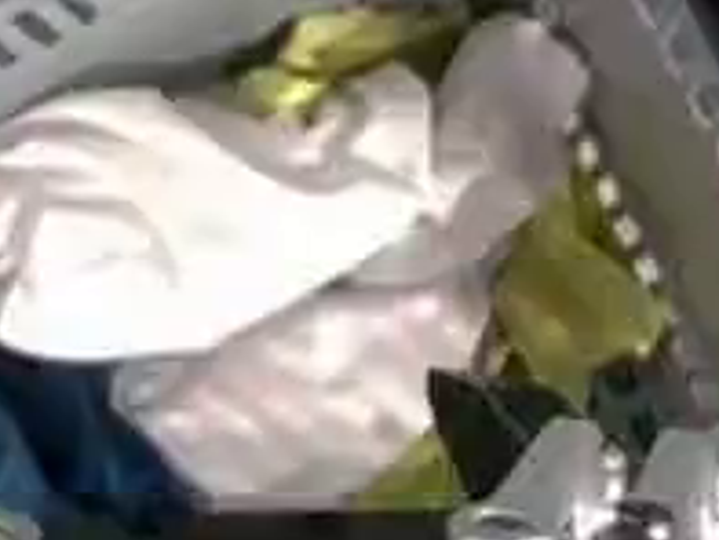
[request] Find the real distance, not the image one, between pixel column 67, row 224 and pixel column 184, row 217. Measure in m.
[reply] Best guess: 0.039 m.
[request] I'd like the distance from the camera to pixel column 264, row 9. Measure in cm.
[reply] Pixel column 264, row 9 sits about 40.1 cm away.
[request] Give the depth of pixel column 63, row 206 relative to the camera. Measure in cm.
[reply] 39.6 cm or so.
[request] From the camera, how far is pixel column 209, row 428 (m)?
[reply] Maybe 0.446 m.
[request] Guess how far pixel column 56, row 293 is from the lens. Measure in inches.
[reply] Close to 15.7 in.
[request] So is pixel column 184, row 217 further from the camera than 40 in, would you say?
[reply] no
